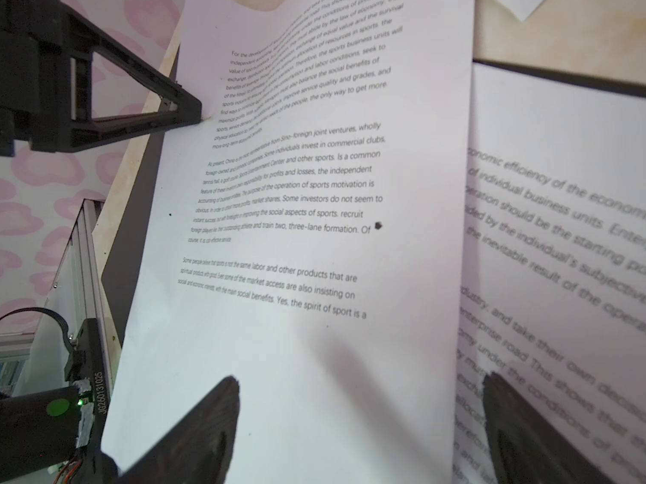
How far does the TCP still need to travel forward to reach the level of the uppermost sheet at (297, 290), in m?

0.049 m.

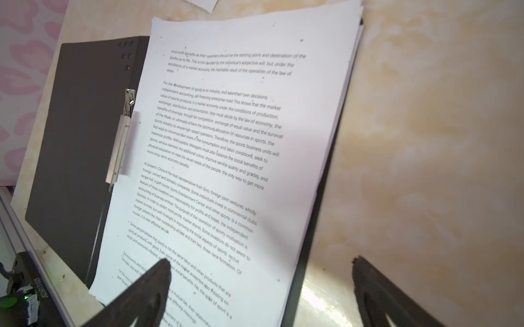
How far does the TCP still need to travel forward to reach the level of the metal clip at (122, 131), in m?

0.124 m.

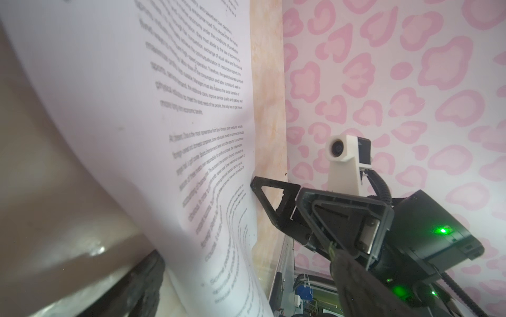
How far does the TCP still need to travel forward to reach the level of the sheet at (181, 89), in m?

0.052 m.

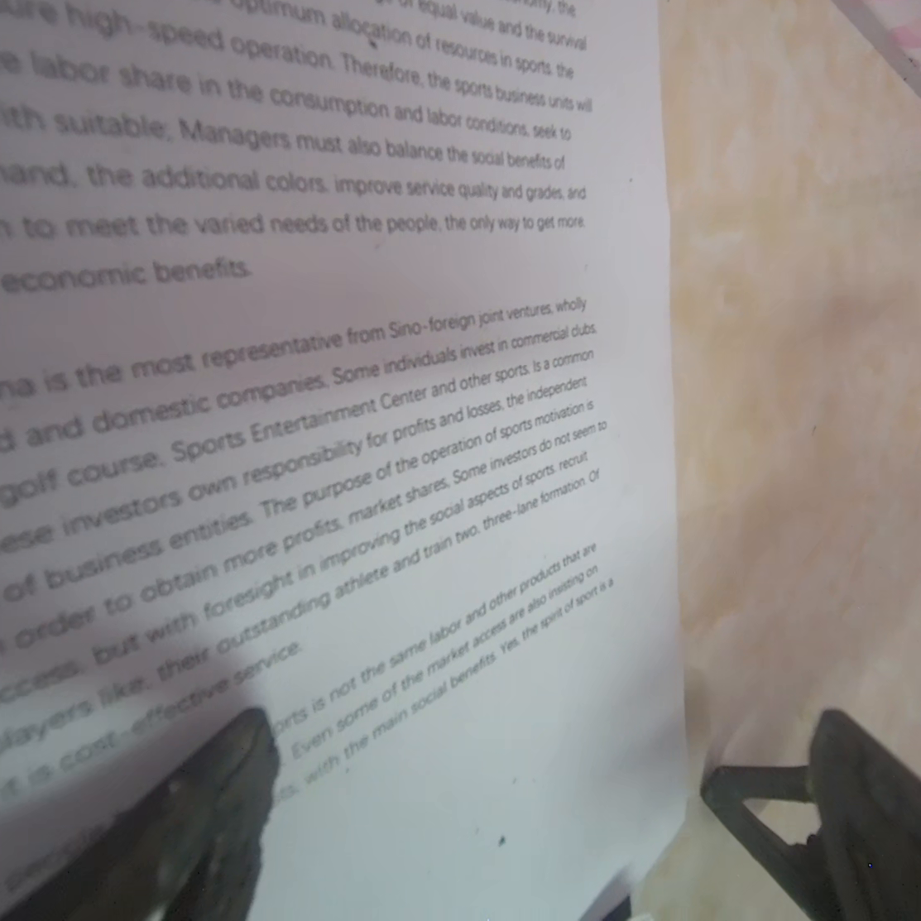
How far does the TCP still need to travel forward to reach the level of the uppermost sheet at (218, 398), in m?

0.022 m.

